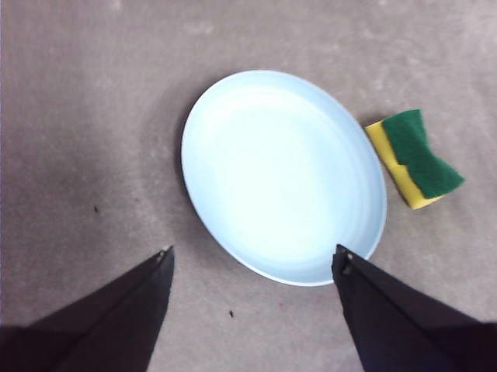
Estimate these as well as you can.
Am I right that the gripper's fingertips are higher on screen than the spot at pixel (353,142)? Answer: No.
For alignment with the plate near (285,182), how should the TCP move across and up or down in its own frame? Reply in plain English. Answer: It's 3 cm right and 4 cm down in the gripper's frame.
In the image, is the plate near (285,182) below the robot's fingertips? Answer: No.
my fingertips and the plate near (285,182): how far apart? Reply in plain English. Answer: 20 cm.
